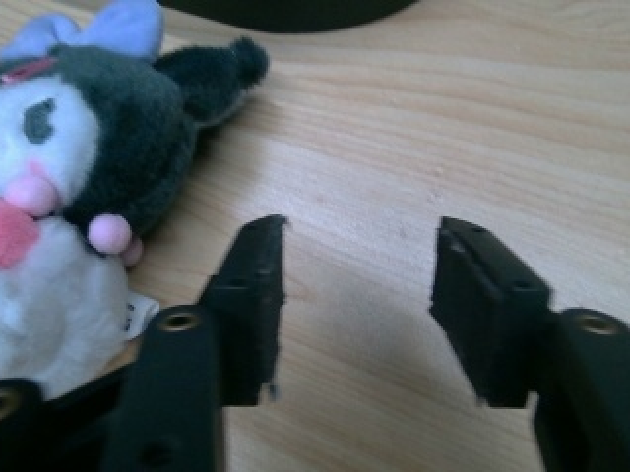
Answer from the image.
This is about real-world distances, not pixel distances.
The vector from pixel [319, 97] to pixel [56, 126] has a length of 0.090 m.
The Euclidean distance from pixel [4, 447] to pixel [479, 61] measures 0.177 m.
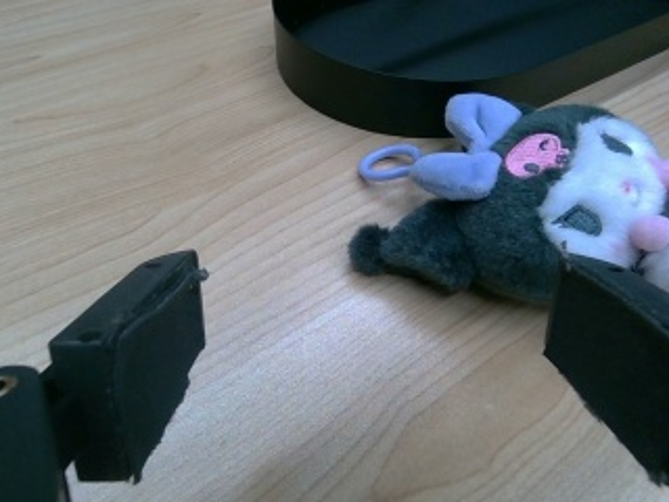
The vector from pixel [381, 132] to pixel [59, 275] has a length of 0.149 m.
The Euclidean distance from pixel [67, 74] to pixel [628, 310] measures 0.277 m.
